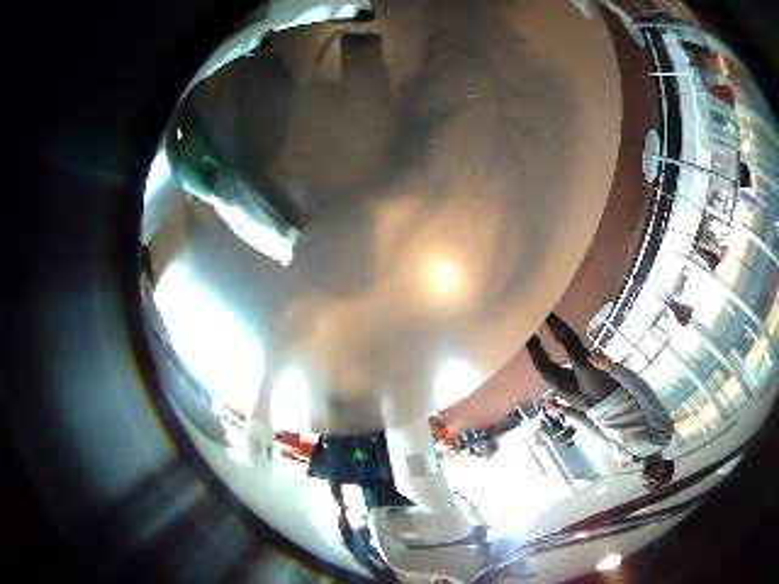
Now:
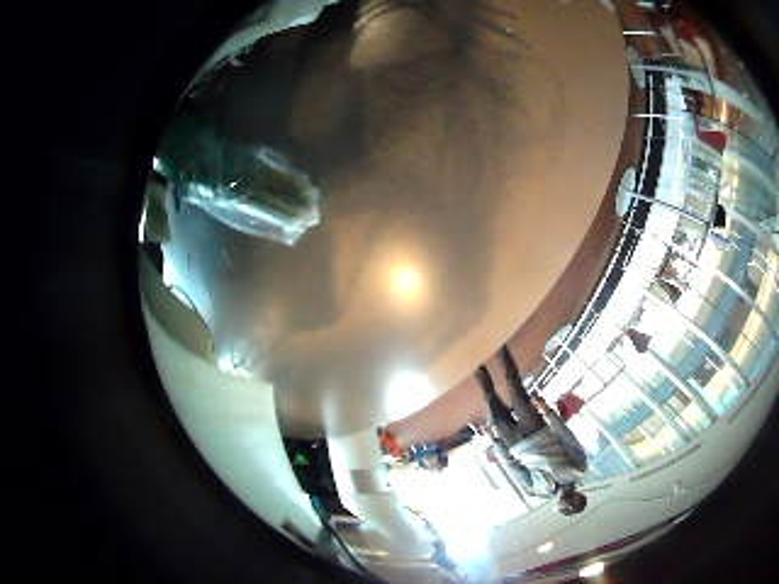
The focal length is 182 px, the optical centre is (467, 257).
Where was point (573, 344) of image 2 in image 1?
[616, 320]
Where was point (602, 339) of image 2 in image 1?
[645, 313]
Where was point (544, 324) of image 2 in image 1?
[585, 302]
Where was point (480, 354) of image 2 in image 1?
[504, 347]
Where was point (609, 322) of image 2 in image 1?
[651, 294]
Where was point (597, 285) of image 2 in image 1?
[637, 257]
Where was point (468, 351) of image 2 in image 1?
[493, 347]
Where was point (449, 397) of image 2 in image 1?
[496, 382]
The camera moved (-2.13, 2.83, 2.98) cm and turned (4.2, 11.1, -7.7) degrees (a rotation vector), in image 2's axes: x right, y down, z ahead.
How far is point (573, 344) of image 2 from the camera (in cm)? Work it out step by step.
Same point in image 1: (616, 320)
Lens distortion: too large to triangulate
Depth ≈ 266.4 cm
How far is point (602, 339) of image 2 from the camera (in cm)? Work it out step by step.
Same point in image 1: (645, 313)
Lens distortion: too large to triangulate
Depth ≈ 218.5 cm
